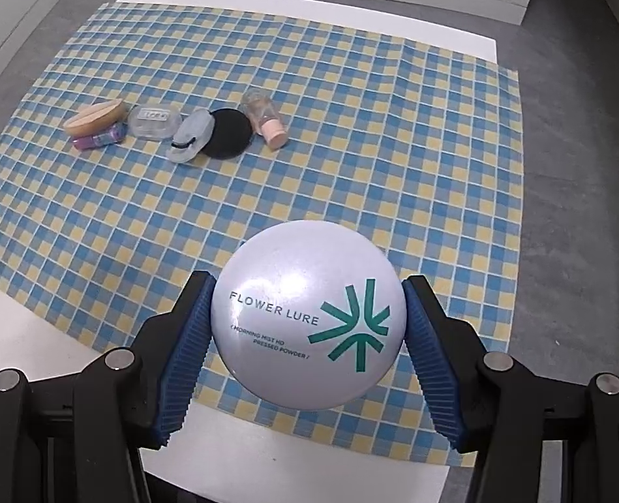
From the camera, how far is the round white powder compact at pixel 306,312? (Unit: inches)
4.2 in
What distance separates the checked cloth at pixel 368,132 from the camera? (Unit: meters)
0.368 m
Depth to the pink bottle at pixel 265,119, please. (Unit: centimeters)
35.1 cm
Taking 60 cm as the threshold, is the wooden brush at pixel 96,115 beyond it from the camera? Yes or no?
No
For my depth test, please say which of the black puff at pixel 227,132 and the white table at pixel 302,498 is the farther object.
The black puff
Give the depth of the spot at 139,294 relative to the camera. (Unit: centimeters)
31.7 cm
